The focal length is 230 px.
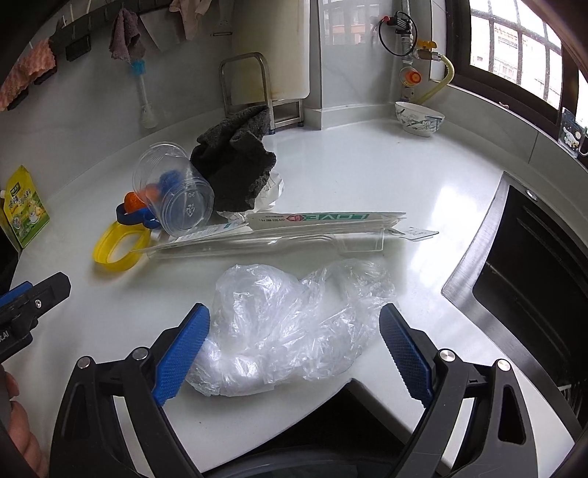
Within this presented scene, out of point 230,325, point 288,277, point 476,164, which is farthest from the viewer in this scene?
point 476,164

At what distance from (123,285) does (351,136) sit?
411mm

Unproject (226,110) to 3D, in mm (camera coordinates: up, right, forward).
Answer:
(358, -176, 477)

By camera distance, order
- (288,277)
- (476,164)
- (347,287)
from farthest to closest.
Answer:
(476,164)
(347,287)
(288,277)

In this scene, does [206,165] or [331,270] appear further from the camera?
[206,165]

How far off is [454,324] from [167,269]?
0.779 ft

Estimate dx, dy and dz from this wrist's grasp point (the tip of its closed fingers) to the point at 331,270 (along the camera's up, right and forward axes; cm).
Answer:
(2.3, 2.5, 3.0)

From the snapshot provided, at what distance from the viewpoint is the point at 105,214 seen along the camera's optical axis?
25.4cm

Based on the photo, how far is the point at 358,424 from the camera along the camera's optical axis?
4.02 inches

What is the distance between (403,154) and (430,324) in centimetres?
29.0

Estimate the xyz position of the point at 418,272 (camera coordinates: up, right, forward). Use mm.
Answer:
(-17, 100, 164)

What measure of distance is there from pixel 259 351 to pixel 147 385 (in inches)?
2.27

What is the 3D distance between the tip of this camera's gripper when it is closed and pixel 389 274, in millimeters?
82

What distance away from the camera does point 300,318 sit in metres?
0.117

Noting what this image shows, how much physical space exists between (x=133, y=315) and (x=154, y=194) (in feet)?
0.330

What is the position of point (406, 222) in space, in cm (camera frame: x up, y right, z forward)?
(2.8, 11.0, 20.4)

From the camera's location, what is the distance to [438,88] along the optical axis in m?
0.353

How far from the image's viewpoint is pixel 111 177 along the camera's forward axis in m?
0.354

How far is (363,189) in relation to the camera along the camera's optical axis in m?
0.244

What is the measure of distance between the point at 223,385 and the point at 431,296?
152mm

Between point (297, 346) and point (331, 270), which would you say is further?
point (331, 270)

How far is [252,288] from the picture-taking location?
11.1 cm

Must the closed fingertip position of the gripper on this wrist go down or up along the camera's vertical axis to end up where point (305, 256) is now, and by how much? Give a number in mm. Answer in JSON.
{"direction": "up", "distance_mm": 32}

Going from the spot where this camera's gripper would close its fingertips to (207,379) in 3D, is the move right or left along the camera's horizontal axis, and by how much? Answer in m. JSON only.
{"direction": "left", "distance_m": 0.043}

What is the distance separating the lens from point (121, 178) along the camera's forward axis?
339mm

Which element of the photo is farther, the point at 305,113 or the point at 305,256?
the point at 305,113

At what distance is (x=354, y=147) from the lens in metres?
0.328
